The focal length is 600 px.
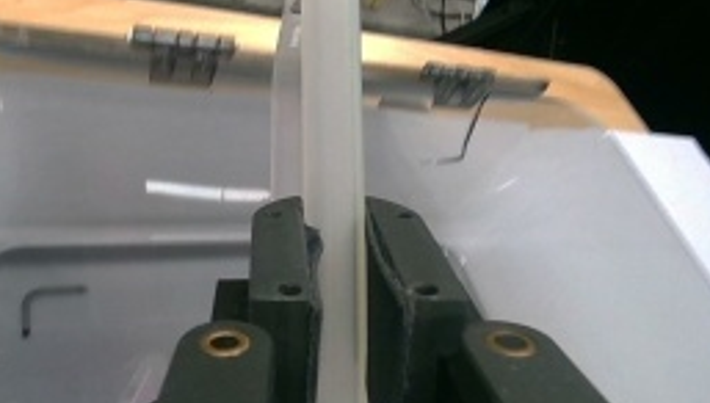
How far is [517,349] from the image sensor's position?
0.243ft

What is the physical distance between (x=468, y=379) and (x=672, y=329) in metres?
0.18

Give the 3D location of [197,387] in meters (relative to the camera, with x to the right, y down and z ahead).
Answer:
(-0.016, 0.019, 0.060)

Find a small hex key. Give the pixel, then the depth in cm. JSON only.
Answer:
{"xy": [34, 296], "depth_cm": 19.9}

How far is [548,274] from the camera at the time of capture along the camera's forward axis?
0.26 metres

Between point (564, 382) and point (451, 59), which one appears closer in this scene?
point (564, 382)

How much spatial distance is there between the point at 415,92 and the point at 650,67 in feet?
4.50

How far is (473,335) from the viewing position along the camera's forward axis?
0.07 metres

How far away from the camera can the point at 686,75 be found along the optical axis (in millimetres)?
1349

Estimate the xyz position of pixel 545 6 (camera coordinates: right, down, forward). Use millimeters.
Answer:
(393, -409, 1332)

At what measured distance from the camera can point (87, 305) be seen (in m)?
0.21

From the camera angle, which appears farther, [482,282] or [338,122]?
[482,282]

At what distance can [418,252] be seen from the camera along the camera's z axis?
0.09 meters

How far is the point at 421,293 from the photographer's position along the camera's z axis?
7.9 cm

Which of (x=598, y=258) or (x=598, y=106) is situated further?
(x=598, y=106)

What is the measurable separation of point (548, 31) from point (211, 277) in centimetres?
129.2

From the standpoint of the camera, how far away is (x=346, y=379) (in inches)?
3.56

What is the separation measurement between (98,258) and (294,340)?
0.17m

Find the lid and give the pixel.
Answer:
[321,92]
